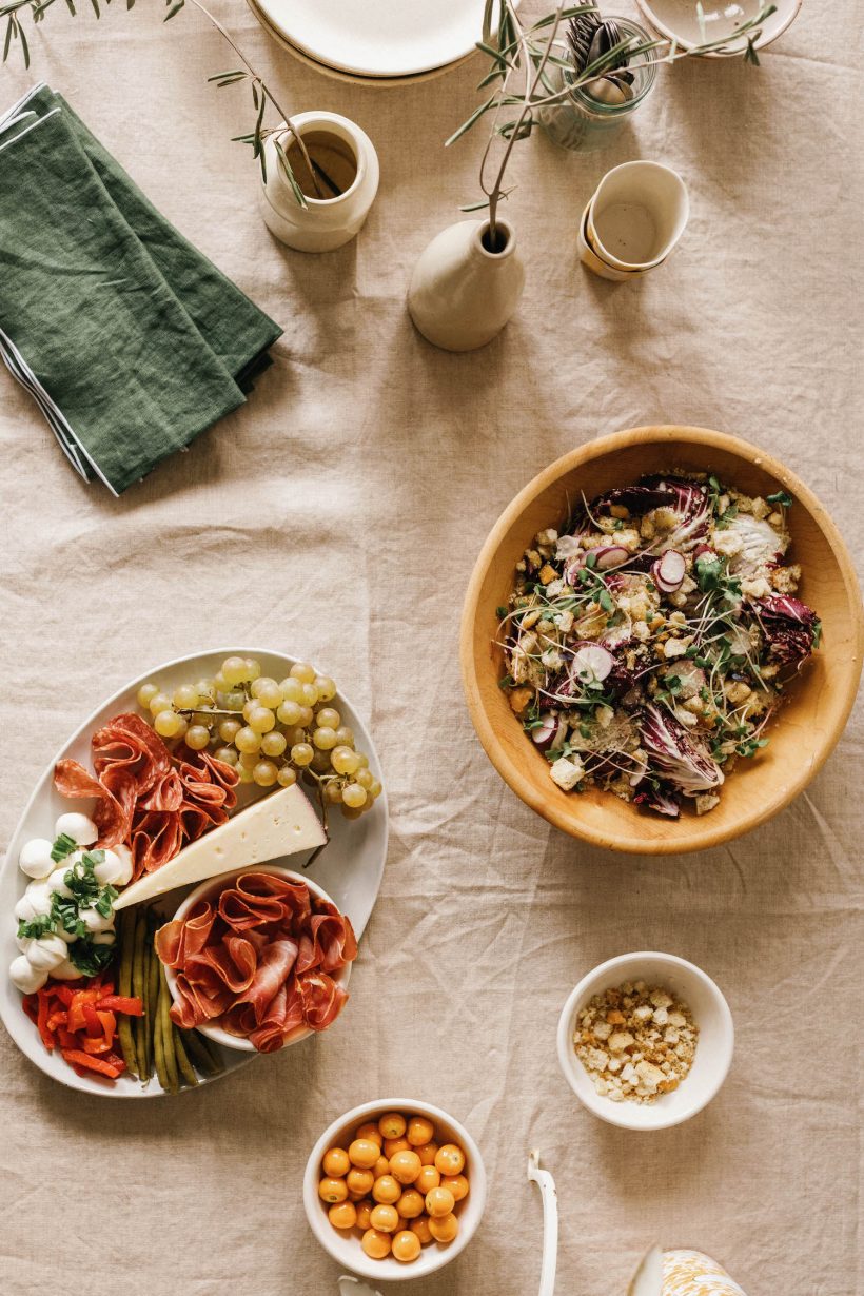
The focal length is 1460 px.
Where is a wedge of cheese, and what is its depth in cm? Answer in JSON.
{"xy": [236, 844], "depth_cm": 86.4}
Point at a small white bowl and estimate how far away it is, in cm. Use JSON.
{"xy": [215, 890], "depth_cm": 86.7}
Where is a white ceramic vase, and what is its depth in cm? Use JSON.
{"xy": [334, 167], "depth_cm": 90.7}
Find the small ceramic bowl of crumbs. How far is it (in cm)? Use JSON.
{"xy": [645, 1041], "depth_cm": 91.8}
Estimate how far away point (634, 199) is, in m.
0.950
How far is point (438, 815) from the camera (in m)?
0.945
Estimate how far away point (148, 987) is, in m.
0.884
